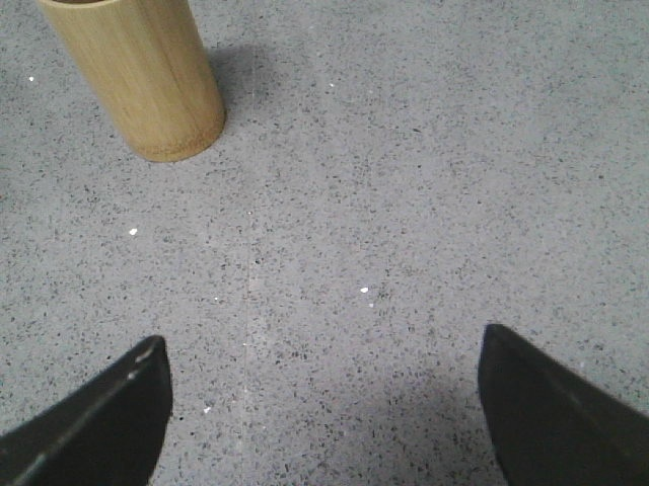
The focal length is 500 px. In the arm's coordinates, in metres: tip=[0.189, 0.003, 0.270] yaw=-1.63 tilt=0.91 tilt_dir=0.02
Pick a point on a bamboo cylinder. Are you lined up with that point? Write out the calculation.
Bamboo cylinder: at (136, 50)
Going straight down, the gripper lands at: (371, 460)
Error right in the image ≈ -0.112 m
Error up in the image ≈ 0.201 m
Image right, in the arm's axes = (cos(yaw), sin(yaw)) = (cos(-1.63), sin(-1.63)) = (-0.059, -0.998)
Image up, in the arm's axes = (-sin(yaw), cos(yaw)) = (0.998, -0.059)
Move = error right * image right + error up * image up = -0.112 * (-0.059, -0.998) + 0.201 * (0.998, -0.059) = (0.207, 0.100) m
Goal = tip + move = (0.189, 0.003) + (0.207, 0.100) = (0.396, 0.103) m
Length of the move = sqrt(0.207^2 + 0.100^2) = 0.230 m
Lined up (within 0.02 m)? 0.230 >= 0.02, so no
